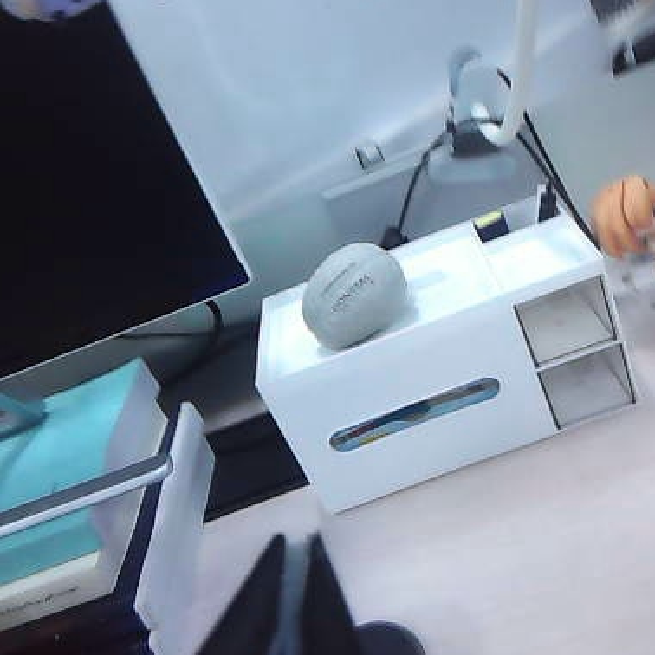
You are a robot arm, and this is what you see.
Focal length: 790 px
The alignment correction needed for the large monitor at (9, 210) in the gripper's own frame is 21 centimeters to the left and 15 centimeters down.
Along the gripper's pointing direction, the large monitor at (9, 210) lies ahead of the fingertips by 35 centimeters.
